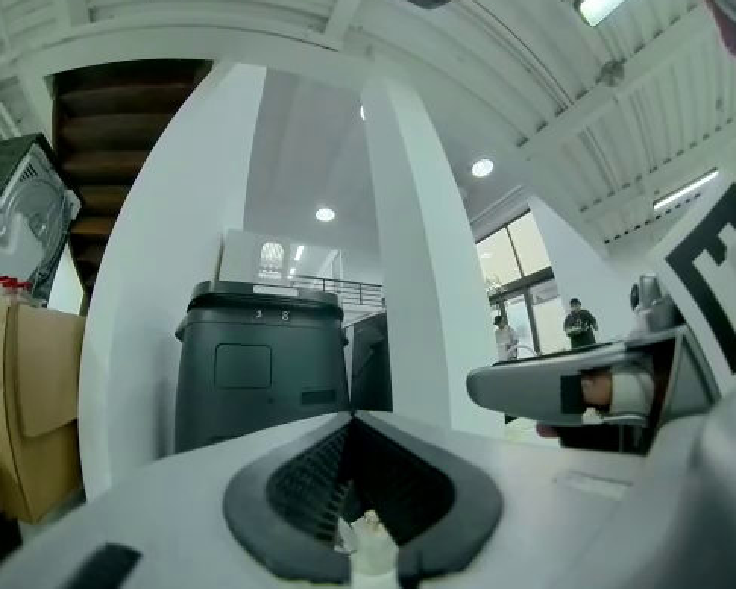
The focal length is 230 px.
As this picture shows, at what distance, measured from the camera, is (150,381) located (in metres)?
0.523

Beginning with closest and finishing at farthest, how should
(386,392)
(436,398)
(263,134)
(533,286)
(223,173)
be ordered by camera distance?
(436,398)
(386,392)
(223,173)
(263,134)
(533,286)

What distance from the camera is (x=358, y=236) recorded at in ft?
21.808

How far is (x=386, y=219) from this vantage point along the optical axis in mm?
795

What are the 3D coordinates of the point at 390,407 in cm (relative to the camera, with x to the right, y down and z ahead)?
(9.8, 45.4, 86.7)

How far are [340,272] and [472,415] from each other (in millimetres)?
6335

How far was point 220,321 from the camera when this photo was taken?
0.565 meters

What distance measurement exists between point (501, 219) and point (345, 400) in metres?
6.833

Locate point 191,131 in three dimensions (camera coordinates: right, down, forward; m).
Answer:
(-0.650, -0.636, 0.623)

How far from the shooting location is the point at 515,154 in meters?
1.716

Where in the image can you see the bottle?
(375, 563)

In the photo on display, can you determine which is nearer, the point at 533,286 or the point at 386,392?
the point at 386,392

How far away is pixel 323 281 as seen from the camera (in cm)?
605.5

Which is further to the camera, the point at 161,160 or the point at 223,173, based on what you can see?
the point at 223,173

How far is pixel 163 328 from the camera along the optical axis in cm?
63.7

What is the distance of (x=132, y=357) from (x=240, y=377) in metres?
0.323

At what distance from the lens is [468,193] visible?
17.794 feet

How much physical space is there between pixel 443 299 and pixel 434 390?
215mm
